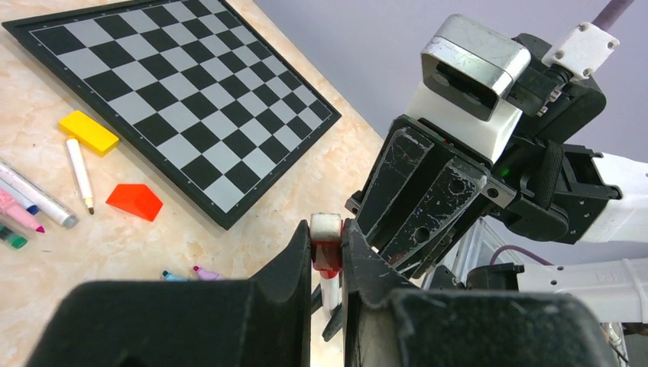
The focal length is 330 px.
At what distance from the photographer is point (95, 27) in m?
0.399

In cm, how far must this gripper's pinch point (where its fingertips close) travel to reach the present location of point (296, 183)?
34.2

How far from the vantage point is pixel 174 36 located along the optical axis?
18.24 inches

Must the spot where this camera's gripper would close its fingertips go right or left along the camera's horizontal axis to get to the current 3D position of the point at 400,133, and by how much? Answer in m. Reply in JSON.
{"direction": "right", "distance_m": 0.039}

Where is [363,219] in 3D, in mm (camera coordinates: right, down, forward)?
(20, 21, 195)

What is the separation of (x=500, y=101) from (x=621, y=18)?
0.505 m

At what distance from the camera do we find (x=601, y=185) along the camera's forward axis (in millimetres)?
253

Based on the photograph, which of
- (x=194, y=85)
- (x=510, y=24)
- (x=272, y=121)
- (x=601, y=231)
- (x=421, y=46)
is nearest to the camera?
(x=601, y=231)

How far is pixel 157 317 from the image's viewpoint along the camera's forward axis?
0.033 metres

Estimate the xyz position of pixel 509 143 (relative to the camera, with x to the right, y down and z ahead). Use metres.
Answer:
(0.131, -0.029, 0.239)

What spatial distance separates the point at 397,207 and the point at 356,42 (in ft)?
1.832

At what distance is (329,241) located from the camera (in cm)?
12.4

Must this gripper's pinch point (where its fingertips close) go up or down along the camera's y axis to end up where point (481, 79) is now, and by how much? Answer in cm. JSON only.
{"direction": "up", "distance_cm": 6.4}

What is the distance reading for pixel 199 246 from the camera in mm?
364

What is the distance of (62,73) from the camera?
1.151 ft

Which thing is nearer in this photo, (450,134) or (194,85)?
(450,134)

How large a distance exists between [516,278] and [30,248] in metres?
0.503

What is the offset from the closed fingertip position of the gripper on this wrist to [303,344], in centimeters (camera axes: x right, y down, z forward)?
(-0.7, 2.2, -6.4)

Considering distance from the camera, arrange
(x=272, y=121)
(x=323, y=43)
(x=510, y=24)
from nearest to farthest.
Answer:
1. (x=272, y=121)
2. (x=510, y=24)
3. (x=323, y=43)

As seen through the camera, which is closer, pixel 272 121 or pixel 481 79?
pixel 481 79

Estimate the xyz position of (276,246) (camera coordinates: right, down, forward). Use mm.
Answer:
(-67, 80, 418)

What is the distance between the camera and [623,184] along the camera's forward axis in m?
0.254

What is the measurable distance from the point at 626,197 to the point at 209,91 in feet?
1.505

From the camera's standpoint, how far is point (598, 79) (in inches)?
20.12

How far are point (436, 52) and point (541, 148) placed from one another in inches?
5.44

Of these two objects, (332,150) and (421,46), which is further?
(421,46)

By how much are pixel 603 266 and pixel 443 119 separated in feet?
1.046
